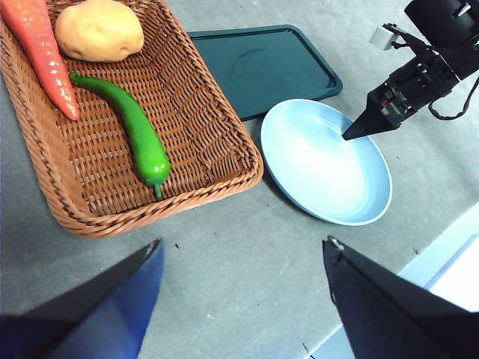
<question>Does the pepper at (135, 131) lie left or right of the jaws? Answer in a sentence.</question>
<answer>To center on the pepper at (135, 131), the arm must translate left.</answer>
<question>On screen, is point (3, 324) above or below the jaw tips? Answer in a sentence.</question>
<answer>In the image, point (3, 324) is below the jaw tips.</answer>
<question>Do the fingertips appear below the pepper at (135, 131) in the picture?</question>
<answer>Yes.</answer>
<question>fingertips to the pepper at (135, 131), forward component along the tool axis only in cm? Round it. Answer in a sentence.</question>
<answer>To be level with the pepper at (135, 131), the gripper must still advance 21 centimeters.</answer>
